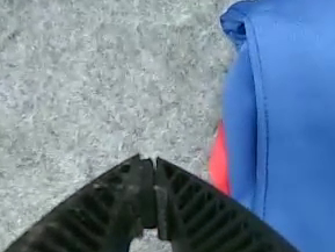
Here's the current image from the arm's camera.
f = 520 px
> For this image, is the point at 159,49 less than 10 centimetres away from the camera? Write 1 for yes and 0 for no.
0
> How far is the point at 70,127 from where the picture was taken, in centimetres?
23.0 centimetres
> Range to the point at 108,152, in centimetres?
23.6 centimetres
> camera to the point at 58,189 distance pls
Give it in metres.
0.239 metres
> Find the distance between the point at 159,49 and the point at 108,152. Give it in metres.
0.052 metres
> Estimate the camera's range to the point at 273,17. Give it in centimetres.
16.8 centimetres
